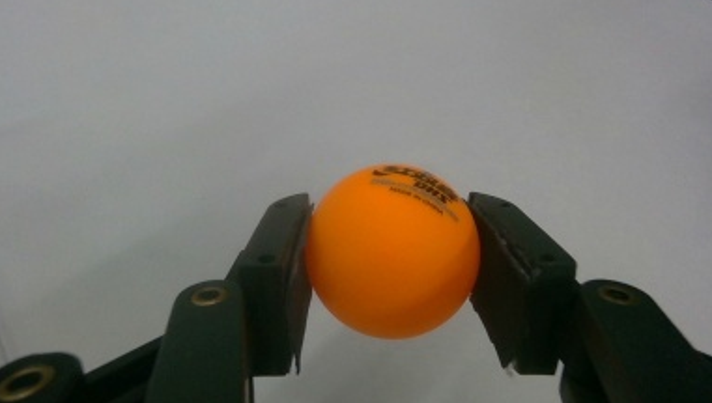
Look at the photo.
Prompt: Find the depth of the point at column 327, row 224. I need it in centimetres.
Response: Approximately 8.3 cm

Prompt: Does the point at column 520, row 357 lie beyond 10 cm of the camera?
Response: No

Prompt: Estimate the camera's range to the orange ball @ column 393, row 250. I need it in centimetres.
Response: Approximately 7.3 cm

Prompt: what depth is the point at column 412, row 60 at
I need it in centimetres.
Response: Approximately 26.4 cm

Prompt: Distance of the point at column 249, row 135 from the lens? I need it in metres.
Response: Approximately 0.210 m

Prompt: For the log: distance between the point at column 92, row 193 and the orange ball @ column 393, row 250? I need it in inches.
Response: Approximately 6.4 in

